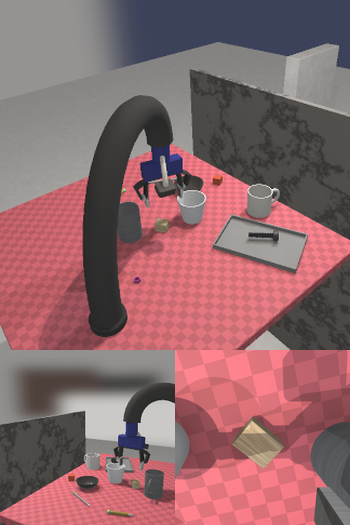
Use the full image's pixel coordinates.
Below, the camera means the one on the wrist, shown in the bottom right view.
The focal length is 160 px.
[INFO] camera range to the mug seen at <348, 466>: 11.7 cm
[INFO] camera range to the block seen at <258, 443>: 14.7 cm
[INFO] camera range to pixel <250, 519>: 20.5 cm
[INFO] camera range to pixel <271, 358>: 15.5 cm
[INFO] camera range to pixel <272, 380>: 16.0 cm
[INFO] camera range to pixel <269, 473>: 18.8 cm
